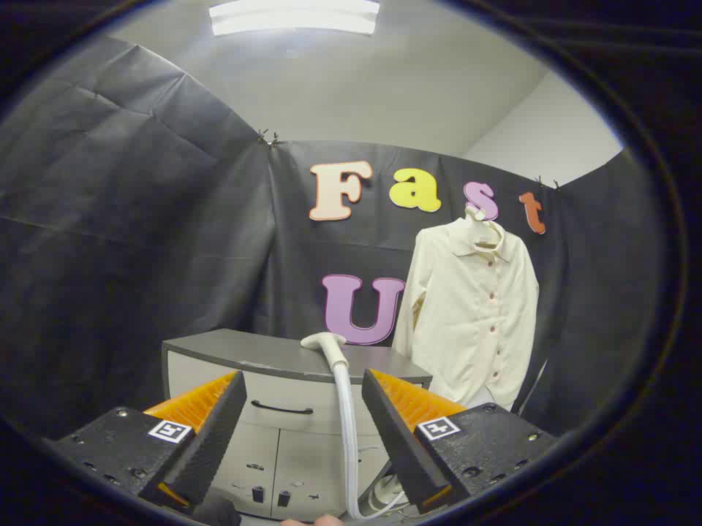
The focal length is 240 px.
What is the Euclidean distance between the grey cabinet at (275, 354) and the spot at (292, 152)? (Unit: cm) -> 101.1
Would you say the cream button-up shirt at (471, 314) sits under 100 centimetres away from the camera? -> Yes.
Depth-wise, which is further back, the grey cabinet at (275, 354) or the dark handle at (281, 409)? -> grey cabinet
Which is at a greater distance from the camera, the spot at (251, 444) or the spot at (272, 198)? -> spot at (272, 198)
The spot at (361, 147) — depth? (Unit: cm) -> 104.5
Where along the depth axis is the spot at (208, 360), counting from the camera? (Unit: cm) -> 33.0
